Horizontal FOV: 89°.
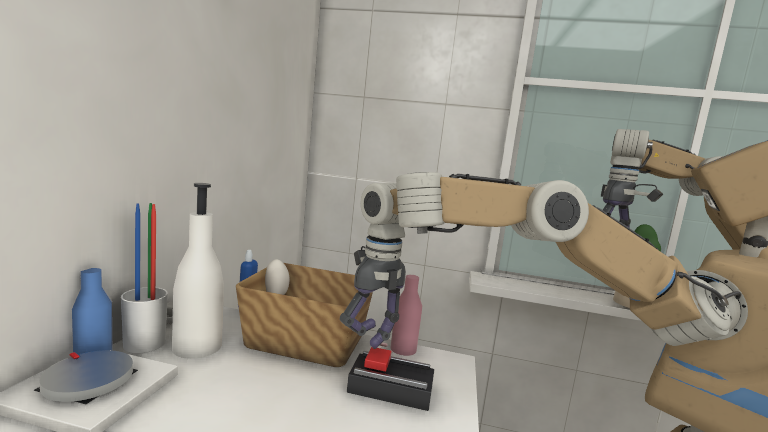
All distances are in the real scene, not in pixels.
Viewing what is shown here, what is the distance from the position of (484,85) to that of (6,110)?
4.055 feet

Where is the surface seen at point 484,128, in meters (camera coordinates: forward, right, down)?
(1.378, 0.355, -0.309)

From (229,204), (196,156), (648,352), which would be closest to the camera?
(196,156)

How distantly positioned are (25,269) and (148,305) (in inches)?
7.28

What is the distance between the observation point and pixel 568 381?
4.754ft

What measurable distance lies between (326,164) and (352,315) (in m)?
0.976

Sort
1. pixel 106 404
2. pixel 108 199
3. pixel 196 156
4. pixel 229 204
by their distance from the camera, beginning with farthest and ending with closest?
1. pixel 229 204
2. pixel 196 156
3. pixel 108 199
4. pixel 106 404

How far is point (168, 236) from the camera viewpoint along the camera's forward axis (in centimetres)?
83.1

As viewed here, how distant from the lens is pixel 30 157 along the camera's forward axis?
1.788 ft

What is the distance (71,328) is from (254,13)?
83.3 cm

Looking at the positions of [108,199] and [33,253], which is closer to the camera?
[33,253]

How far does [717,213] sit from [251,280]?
97.4 cm

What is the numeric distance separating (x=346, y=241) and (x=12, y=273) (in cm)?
106.5

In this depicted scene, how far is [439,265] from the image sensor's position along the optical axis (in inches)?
58.35

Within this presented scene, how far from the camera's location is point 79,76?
59.7cm

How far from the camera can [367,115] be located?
1454 millimetres

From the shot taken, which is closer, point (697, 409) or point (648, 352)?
point (697, 409)

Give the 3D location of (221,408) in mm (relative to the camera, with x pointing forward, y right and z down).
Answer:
(591, -246, 291)

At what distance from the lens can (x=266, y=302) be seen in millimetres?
721

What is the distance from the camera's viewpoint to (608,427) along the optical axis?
1.444 meters

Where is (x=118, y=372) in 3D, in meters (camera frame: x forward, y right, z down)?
(0.592, -0.402, 0.237)

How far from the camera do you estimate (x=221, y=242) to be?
3.364ft

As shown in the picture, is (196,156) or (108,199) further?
(196,156)
